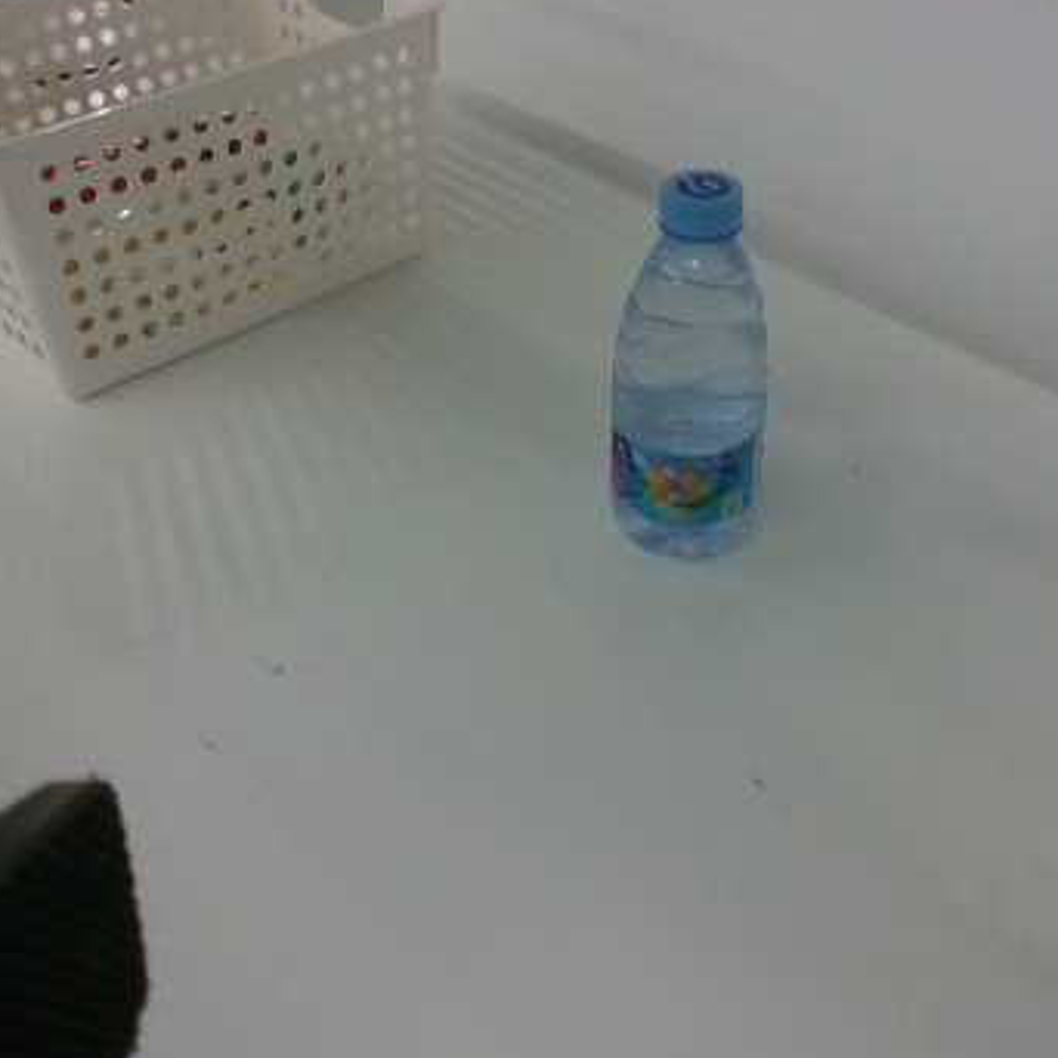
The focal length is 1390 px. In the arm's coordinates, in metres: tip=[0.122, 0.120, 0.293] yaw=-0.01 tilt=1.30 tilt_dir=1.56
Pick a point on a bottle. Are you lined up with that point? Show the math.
Bottle: pixel (694, 320)
Spot straight below the gripper: below the image
Offset right in the image: about 0.034 m
Offset up in the image: about 0.409 m
Image right, in the arm's axes = (cos(yaw), sin(yaw)) = (cos(-0.01), sin(-0.01)) = (1.000, -0.010)
Image up, in the arm's axes = (-sin(yaw), cos(yaw)) = (0.010, 1.000)
Move = offset right * image right + offset up * image up = 0.034 * (1.000, -0.010) + 0.409 * (0.010, 1.000) = (0.038, 0.409) m
Goal = tip + move = (0.122, 0.120) + (0.038, 0.409) = (0.160, 0.529) m
Length of the move = sqrt(0.038^2 + 0.409^2) = 0.411 m
Lined up (within 0.02 m)? 0.411 >= 0.02, so no
